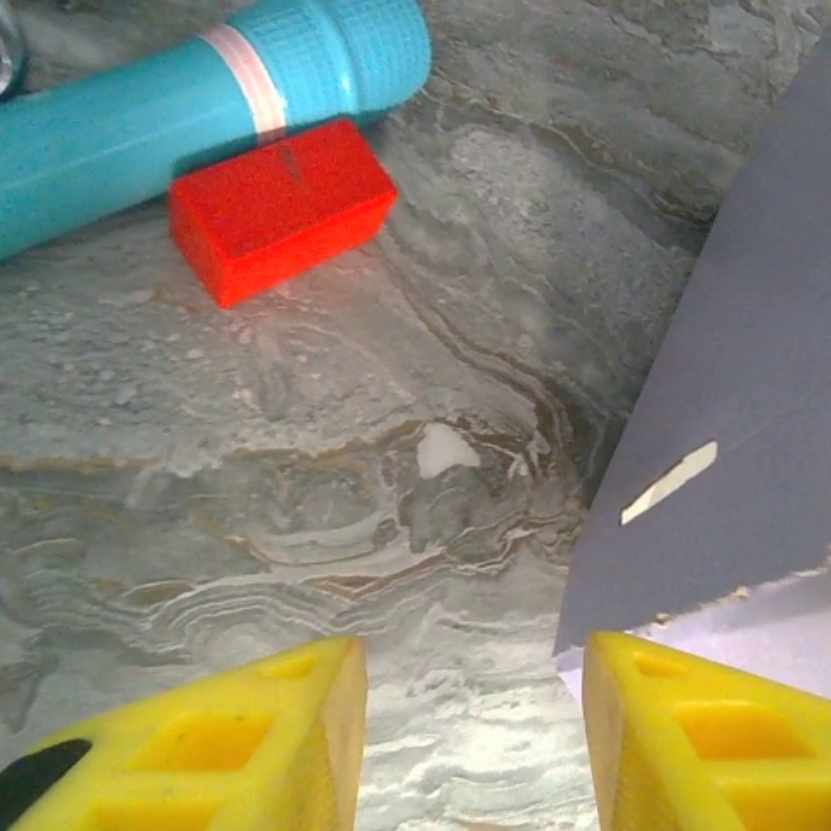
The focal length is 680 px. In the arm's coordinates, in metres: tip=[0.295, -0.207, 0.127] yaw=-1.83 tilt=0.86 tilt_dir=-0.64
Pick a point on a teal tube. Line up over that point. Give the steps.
Teal tube: pixel (125, 139)
Spot straight below the gripper: (312, 661)
Offset right in the picture ≈ -0.067 m
Offset up in the picture ≈ 0.129 m
Picture right, in the arm's axes = (cos(yaw), sin(yaw)) = (cos(-1.83), sin(-1.83)) = (-0.256, -0.967)
Picture up, in the arm's axes = (-sin(yaw), cos(yaw)) = (0.967, -0.256)
Move = offset right × picture right + offset up × picture up = -0.067 × (-0.256, -0.967) + 0.129 × (0.967, -0.256) = (0.142, 0.032) m
New position = tip + move = (0.295, -0.207) + (0.142, 0.032) = (0.437, -0.175) m
Distance to move = √(0.142² + 0.032²) = 0.146 m
Lined up to begin with (within 0.02 m)? 0.146 ≥ 0.02, so no
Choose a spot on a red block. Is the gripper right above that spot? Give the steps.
Red block: pixel (281, 208)
Spot straight below the gripper: (312, 661)
Offset right in the picture ≈ -0.025 m
Offset up in the picture ≈ 0.121 m
Picture right, in the arm's axes = (cos(yaw), sin(yaw)) = (cos(-1.83), sin(-1.83)) = (-0.256, -0.967)
Picture up, in the arm's axes = (-sin(yaw), cos(yaw)) = (0.967, -0.256)
Move = offset right × picture right + offset up × picture up = -0.025 × (-0.256, -0.967) + 0.121 × (0.967, -0.256) = (0.123, -0.007) m
New position = tip + move = (0.295, -0.207) + (0.123, -0.007) = (0.418, -0.214) m
Distance to move = √(0.123² + (-0.007)²) = 0.123 m
Lined up (within 0.02 m)? 0.123 ≥ 0.02, so no
